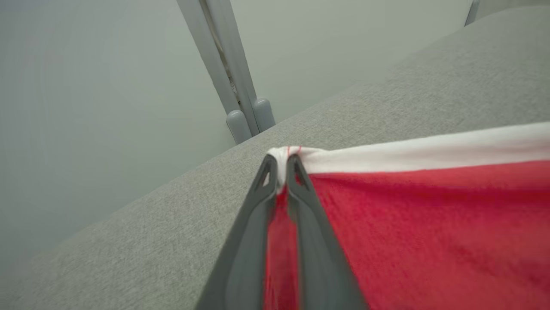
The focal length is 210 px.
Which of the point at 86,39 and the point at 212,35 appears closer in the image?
the point at 86,39

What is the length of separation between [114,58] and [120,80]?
33 millimetres

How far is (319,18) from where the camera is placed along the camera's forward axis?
419 millimetres

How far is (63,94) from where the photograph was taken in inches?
11.21

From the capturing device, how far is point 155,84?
1.119 feet

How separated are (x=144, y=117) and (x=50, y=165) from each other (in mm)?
166

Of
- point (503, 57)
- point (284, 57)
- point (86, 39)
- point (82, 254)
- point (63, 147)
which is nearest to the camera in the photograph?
point (82, 254)

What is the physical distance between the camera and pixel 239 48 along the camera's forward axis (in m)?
0.377

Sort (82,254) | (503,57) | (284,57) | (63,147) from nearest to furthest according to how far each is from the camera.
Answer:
(82,254) → (503,57) → (63,147) → (284,57)

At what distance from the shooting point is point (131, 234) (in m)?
0.136

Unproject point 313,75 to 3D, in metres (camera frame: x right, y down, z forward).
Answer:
(0.092, -0.177, 0.495)

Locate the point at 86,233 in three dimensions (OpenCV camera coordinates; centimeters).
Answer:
(-13.9, 6.1, 14.7)

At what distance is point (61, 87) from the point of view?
280 mm

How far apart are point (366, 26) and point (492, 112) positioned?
436 mm

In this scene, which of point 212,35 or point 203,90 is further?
point 203,90

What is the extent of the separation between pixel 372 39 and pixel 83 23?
1.874 feet

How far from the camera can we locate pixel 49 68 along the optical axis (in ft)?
0.860

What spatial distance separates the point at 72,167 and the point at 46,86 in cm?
14.2

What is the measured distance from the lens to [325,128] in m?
0.184

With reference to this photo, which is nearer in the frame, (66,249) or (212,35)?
(66,249)

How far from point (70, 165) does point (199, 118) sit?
229 mm

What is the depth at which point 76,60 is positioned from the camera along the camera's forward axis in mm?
273

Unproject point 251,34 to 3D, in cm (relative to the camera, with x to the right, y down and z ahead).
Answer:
(-4.3, -20.8, 37.2)
